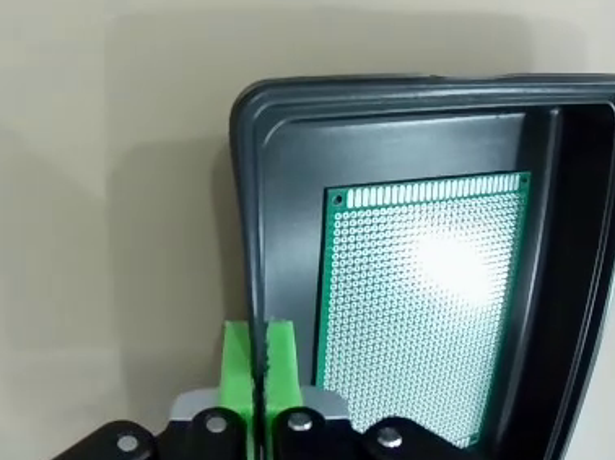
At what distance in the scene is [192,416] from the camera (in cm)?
11.2

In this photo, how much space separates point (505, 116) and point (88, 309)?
136 millimetres

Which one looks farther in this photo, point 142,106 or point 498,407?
point 498,407

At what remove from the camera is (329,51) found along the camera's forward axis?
0.506 feet

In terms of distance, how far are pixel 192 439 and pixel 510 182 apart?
0.127 m

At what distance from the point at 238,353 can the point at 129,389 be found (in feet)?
0.173

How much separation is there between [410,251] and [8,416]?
12.9 centimetres

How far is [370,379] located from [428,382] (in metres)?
0.024

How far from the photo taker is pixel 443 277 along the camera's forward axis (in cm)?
17.8

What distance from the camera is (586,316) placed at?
180 mm

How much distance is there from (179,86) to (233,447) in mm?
87

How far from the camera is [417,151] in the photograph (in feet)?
0.533

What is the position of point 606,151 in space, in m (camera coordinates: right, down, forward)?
(0.092, -0.022, 0.164)

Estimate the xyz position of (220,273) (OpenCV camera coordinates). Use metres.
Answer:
(-0.024, 0.013, 0.164)

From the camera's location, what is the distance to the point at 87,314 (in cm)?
15.1

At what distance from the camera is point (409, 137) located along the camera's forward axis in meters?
0.160

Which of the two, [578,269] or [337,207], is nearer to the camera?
[337,207]

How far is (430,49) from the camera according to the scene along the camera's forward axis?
0.168 metres

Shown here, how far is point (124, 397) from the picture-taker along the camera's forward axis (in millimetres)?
166

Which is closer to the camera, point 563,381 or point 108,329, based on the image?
point 108,329

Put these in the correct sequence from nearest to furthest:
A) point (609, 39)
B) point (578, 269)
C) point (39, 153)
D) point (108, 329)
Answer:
point (39, 153), point (108, 329), point (578, 269), point (609, 39)

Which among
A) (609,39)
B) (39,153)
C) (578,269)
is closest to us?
(39,153)

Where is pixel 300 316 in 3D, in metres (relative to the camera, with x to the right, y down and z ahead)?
(-0.002, 0.024, 0.164)
